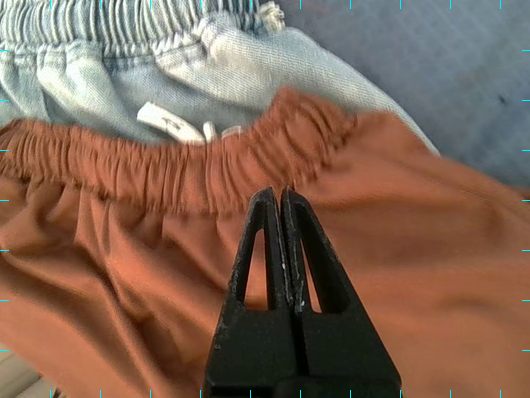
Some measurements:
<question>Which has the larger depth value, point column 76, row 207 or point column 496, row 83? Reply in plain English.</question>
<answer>Seen from the camera, of point column 76, row 207 and point column 496, row 83 the further one is point column 76, row 207.</answer>
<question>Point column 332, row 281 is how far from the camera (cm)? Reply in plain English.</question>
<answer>The camera's distance to point column 332, row 281 comes out to 9.2 cm.</answer>
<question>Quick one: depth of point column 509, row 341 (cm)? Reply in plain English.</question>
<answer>In this image, the depth of point column 509, row 341 is roughly 14.7 cm.</answer>
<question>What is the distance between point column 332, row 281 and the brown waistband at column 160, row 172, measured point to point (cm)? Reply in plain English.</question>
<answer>The brown waistband at column 160, row 172 lies at a distance from point column 332, row 281 of about 12.5 cm.</answer>
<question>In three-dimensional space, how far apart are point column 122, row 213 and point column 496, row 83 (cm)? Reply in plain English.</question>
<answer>The actual distance between point column 122, row 213 and point column 496, row 83 is close to 20.0 cm.</answer>
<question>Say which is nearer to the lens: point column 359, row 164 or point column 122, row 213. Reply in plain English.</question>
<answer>Measured from the camera, the closer of point column 359, row 164 and point column 122, row 213 is point column 359, row 164.</answer>
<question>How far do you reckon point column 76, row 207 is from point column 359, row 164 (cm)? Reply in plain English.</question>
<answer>The distance separating point column 76, row 207 and point column 359, row 164 is roughly 16.0 cm.</answer>
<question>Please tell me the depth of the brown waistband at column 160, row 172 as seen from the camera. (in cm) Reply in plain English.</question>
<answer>From where the picture was taken, the brown waistband at column 160, row 172 is about 18.7 cm away.</answer>
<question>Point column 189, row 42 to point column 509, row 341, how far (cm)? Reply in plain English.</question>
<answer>Point column 189, row 42 and point column 509, row 341 sit about 19.7 cm from each other.</answer>
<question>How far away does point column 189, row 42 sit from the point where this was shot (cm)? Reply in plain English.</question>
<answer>From the lens, point column 189, row 42 is about 17.9 cm away.</answer>
